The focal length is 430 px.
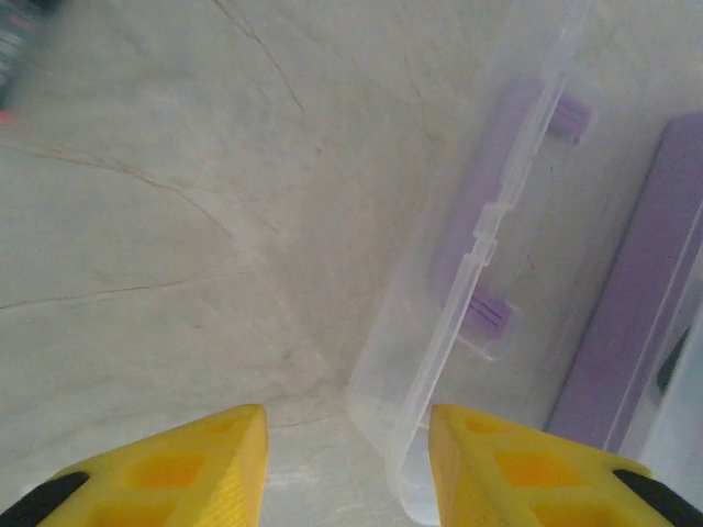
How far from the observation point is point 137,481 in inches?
2.59

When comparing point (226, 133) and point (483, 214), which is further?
point (483, 214)

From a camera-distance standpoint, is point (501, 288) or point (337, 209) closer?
point (337, 209)

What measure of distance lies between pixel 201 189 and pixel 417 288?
4.20 inches

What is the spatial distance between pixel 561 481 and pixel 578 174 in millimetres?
226

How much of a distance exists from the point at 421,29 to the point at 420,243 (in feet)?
0.297

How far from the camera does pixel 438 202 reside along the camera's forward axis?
0.654ft

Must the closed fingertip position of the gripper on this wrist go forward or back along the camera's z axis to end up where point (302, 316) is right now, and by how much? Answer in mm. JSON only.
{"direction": "forward", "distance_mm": 82}

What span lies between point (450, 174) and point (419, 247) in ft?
0.123

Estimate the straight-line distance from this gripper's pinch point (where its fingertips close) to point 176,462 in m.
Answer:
0.036

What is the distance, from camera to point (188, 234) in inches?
5.79

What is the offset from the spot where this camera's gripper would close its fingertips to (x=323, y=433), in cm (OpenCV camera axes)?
(-1.0, 4.0, 9.8)

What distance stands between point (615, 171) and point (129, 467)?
0.299m

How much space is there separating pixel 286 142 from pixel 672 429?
252 millimetres

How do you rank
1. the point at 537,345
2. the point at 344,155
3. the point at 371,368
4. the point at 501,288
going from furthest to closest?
the point at 537,345 > the point at 501,288 > the point at 371,368 > the point at 344,155

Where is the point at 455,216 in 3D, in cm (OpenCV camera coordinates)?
(5.3, -2.3, 20.6)

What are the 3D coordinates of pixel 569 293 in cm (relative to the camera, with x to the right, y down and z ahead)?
(13.8, 1.8, 26.4)

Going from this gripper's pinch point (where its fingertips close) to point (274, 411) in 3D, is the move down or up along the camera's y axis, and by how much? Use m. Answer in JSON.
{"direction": "down", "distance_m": 0.025}

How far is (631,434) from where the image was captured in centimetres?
23.0

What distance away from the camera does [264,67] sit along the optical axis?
0.489 ft

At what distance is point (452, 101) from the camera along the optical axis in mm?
193

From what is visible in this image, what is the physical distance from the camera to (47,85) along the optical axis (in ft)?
0.395

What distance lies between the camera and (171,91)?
13.6 centimetres

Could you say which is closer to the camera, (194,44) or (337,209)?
(194,44)

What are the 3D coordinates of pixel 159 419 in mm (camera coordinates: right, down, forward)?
(-67, 56, 154)

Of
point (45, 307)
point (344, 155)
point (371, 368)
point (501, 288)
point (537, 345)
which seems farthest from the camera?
point (537, 345)

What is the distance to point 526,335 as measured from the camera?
0.251 meters
